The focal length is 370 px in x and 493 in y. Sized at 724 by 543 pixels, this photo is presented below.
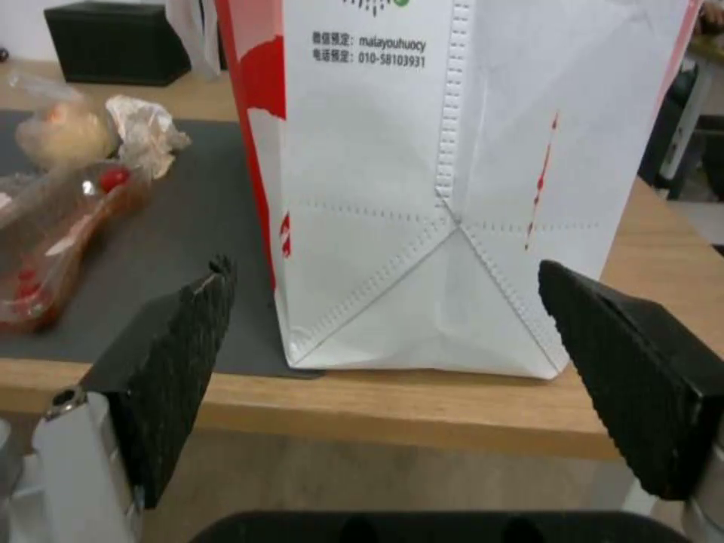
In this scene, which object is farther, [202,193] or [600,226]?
[202,193]

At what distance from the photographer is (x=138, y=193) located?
40.1cm

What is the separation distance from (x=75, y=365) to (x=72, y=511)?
276 millimetres

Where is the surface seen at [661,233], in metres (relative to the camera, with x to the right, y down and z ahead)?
(0.346, -0.035, 0.420)

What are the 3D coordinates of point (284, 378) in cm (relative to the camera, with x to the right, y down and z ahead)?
(-5.6, 5.7, 26.3)

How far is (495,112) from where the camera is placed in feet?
0.612

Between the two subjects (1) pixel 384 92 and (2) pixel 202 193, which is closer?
(1) pixel 384 92

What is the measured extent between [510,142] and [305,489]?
3.178 feet

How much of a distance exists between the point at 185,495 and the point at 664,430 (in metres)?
1.118

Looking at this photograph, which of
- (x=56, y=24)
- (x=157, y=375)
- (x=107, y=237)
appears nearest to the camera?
(x=157, y=375)

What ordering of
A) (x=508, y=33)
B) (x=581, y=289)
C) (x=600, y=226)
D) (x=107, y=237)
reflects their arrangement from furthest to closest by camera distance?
(x=107, y=237) → (x=600, y=226) → (x=508, y=33) → (x=581, y=289)

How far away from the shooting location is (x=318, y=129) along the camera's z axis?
0.654 feet

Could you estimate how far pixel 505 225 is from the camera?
0.208 metres

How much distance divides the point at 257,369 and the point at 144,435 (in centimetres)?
19.8

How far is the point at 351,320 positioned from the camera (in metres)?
0.244

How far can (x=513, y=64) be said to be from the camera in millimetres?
177

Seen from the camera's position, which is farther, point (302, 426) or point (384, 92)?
point (302, 426)

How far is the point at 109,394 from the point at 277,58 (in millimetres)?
158

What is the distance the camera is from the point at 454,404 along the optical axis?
253 mm

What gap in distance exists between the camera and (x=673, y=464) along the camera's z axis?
0.245 ft

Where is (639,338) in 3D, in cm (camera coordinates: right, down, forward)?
(6.4, 1.1, 8.5)

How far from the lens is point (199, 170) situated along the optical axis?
19.09 inches

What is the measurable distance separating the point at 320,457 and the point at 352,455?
9.2 cm
